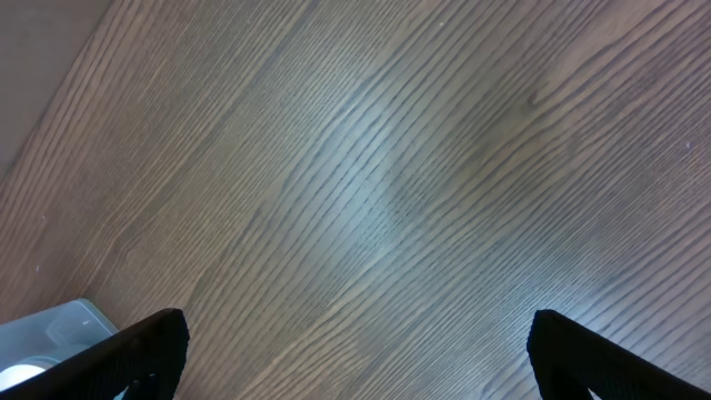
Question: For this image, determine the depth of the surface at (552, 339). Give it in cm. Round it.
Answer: 8 centimeters or so.

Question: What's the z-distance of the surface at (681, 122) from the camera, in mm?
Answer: It's 287 millimeters away.

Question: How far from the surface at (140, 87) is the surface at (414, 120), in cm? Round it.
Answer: Looks like 28 centimeters.

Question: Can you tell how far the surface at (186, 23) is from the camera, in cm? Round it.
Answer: 35 centimeters.

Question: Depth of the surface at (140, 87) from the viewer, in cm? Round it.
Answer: It's 37 centimeters away.

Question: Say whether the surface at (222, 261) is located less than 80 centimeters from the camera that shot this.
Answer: yes

